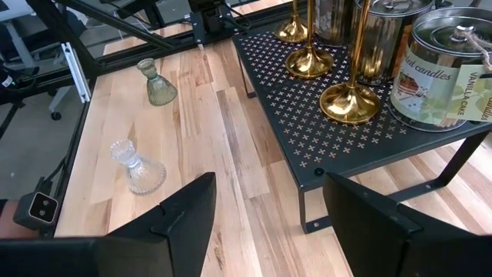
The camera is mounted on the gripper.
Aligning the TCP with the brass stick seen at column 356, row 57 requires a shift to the right.
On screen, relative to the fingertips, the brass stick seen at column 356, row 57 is higher.
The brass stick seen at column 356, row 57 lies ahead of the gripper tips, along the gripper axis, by 6.7in.
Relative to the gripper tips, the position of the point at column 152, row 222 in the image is lower.
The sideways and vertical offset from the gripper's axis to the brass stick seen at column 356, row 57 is 3.8in to the right and 1.8in up.
